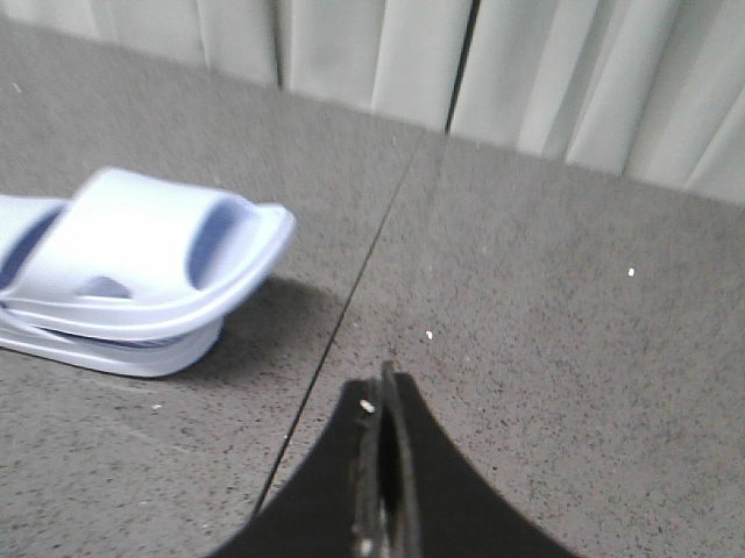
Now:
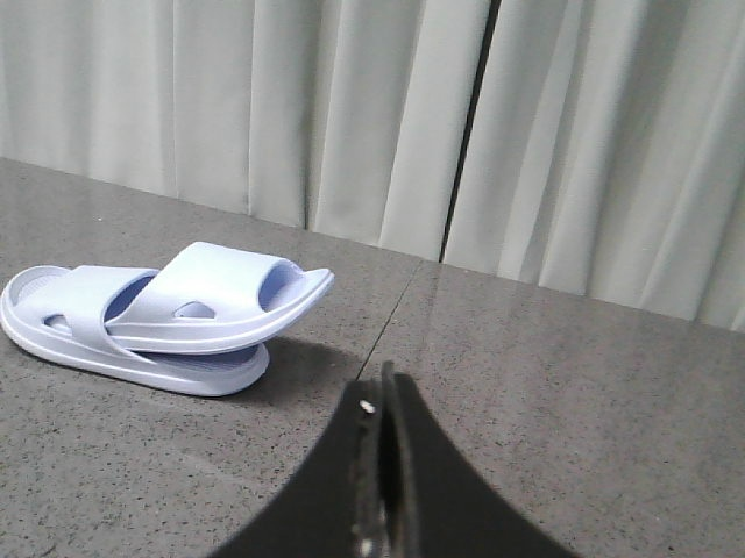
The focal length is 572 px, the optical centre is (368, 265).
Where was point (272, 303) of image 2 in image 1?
[211, 268]
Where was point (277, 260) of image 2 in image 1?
[217, 197]
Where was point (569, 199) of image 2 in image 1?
[620, 54]
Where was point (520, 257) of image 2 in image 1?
[547, 128]
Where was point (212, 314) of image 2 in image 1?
[128, 294]
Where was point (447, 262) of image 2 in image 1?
[455, 132]
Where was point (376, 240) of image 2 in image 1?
[368, 101]
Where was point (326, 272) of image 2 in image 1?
[284, 222]
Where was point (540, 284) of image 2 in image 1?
[569, 160]
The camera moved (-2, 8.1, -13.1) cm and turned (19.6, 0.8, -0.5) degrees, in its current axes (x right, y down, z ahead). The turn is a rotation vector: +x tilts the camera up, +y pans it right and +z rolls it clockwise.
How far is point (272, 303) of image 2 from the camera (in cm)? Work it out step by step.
Match in image 1: (211, 268)
Lens distortion: small
Corrected for the turn = (211, 268) rotated by (-19.6, -0.8, 0.5) degrees = (191, 471)
Parallax in y = 471 - 303 = 168 px
Pixels from centre = 471 - 265 = 206 px
Depth = (focal length · move down - pixels from centre · move ahead) / parallax = (572 · 8.1 - 206 · (-13.1)) / 168 = (4633.2 - (-2698.6)) / 168 = 7331.8 / 168 = 43.6 cm
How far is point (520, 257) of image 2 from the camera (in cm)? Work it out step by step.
Match in image 1: (547, 128)
Lens distortion: small
Corrected for the turn = (547, 128) rotated by (-19.6, -0.8, 0.5) degrees = (535, 328)
Parallax in y = 328 - 257 = 71 px
Pixels from centre = 328 - 265 = 63 px
Depth = (focal length · move down - pixels from centre · move ahead) / parallax = (572 · 8.1 - 63 · (-13.1)) / 71 = (4633.2 - (-825.3)) / 71 = 5458.5 / 71 = 76.9 cm
